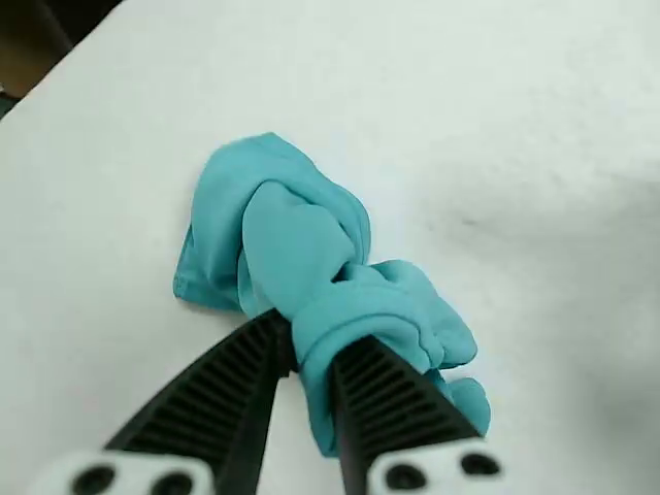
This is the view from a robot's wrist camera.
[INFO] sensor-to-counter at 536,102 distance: 28.8 centimetres
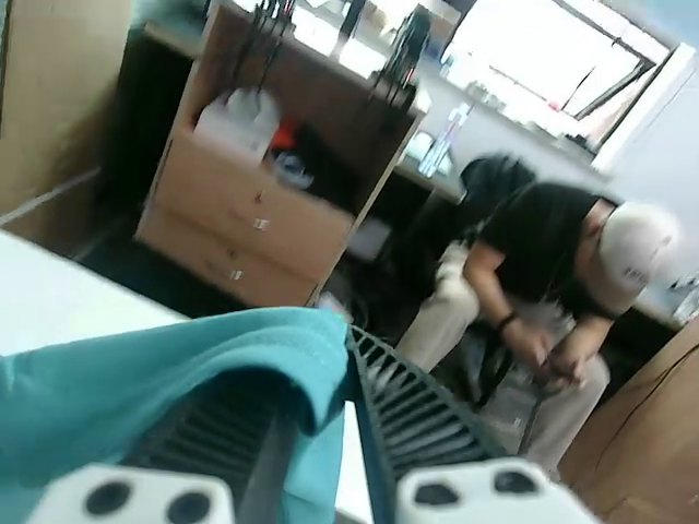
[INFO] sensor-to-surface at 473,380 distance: 199.4 centimetres
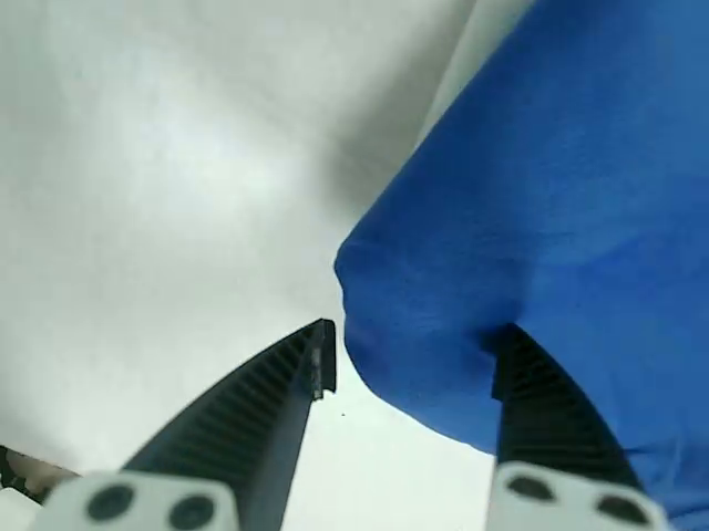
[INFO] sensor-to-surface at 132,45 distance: 14.6 centimetres
